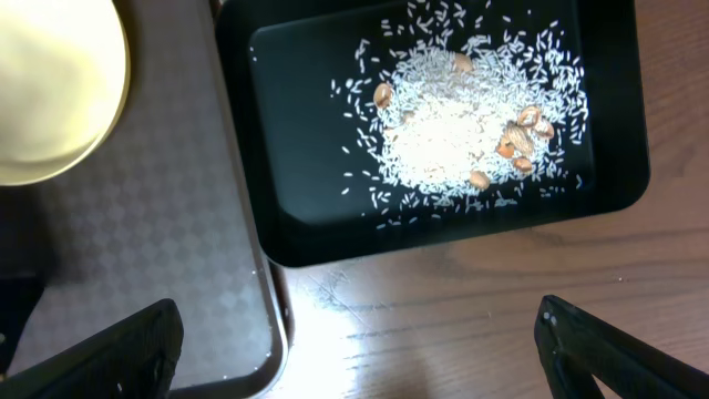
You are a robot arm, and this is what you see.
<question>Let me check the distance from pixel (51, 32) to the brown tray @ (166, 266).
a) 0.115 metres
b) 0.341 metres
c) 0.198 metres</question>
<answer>c</answer>
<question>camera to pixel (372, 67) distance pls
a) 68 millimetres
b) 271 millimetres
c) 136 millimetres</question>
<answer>b</answer>
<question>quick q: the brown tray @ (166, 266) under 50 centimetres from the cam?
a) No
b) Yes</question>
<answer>b</answer>
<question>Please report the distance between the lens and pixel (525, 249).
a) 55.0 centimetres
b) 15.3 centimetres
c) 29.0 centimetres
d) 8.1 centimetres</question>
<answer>c</answer>
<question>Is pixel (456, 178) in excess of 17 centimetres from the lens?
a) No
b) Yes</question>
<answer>b</answer>
